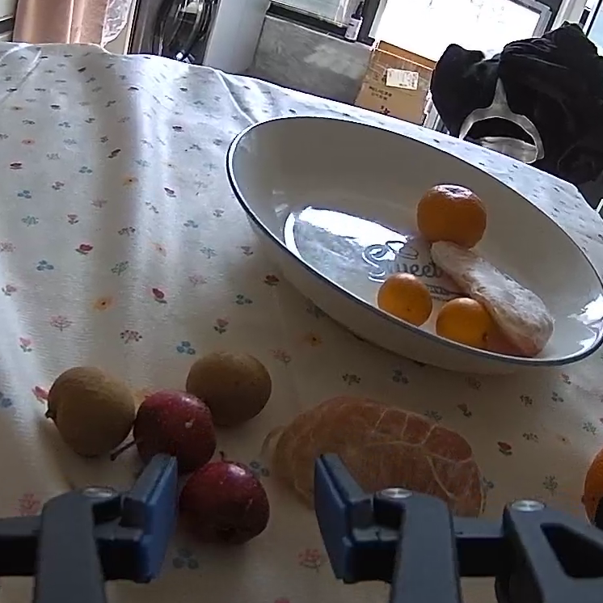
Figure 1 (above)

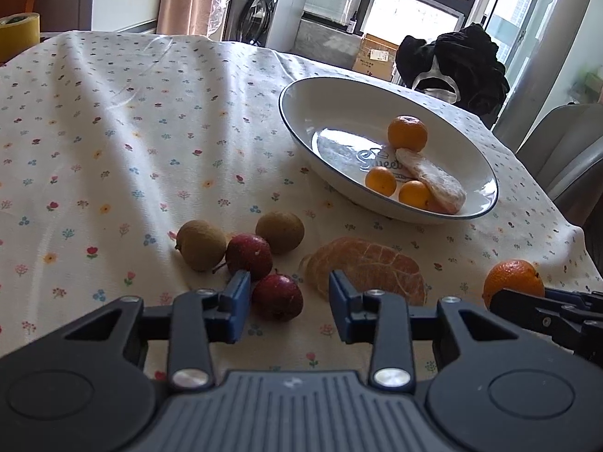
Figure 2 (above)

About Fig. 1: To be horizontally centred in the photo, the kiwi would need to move right.
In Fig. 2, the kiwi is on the left.
